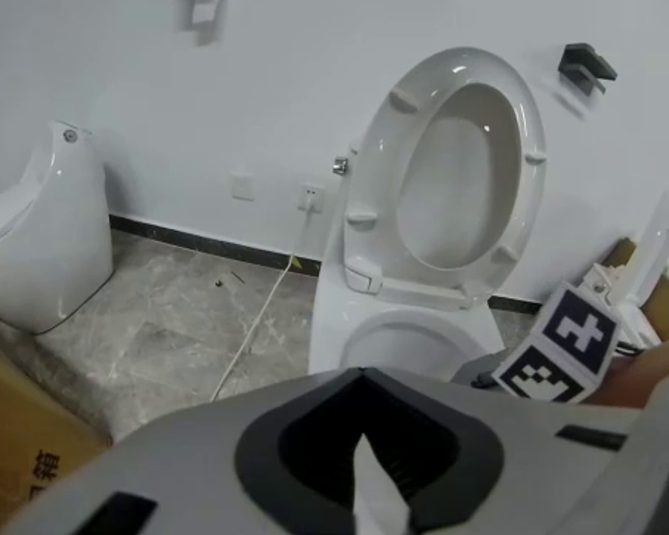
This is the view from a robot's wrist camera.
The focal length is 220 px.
Is the separation between the toilet at 405,339 and the camera under 30 cm? (Y/N) -> N
Who is nearer to the camera, point 545,250 or point 276,84? -> point 276,84
Point 322,228 — depth (centimetres)? Digits only. -> 79.0
Point 285,331 or point 442,67, farther from camera? -> point 285,331
What distance separates point 380,330 from the camera (centimetres)? Digits only. -> 45.6
Depth of point 510,296 from the viewer (centimetres)? Digits only. -> 91.6
